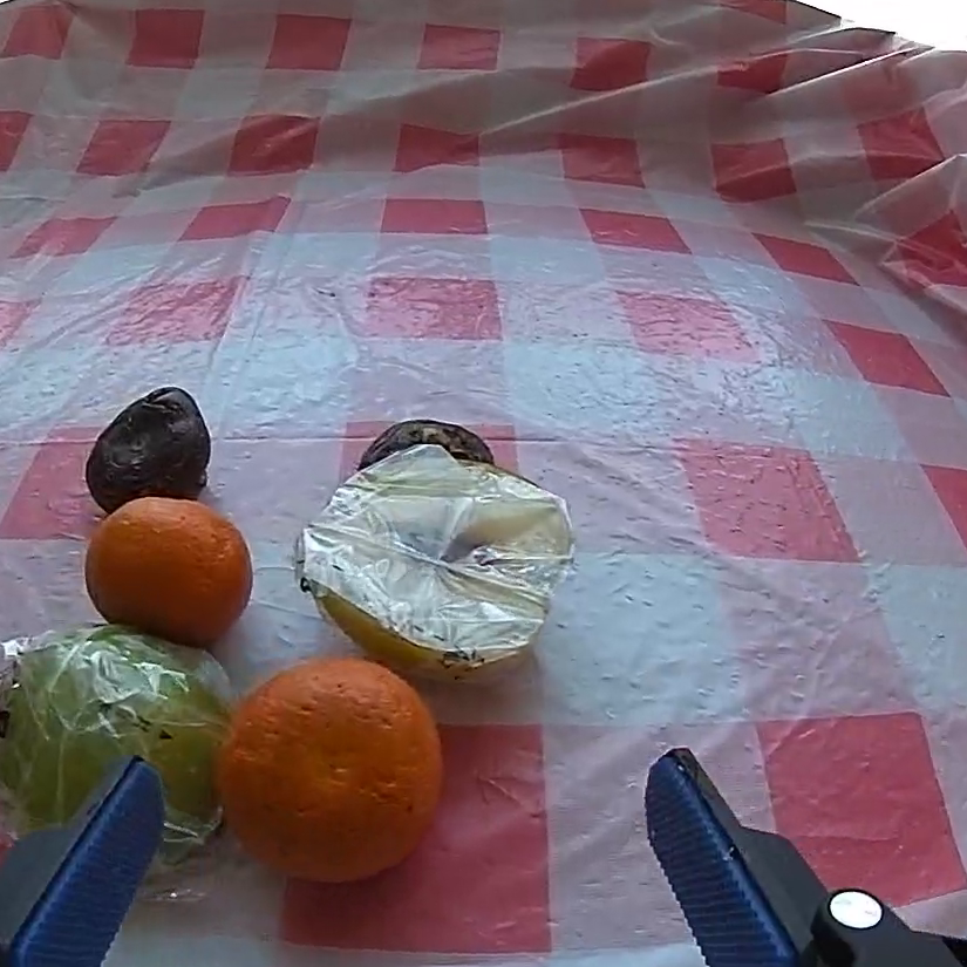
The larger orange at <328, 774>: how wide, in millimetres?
42 mm

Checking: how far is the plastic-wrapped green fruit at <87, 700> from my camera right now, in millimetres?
129 mm

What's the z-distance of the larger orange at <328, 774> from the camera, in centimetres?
12.2 cm

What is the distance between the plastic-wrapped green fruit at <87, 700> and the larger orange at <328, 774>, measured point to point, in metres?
0.050 m

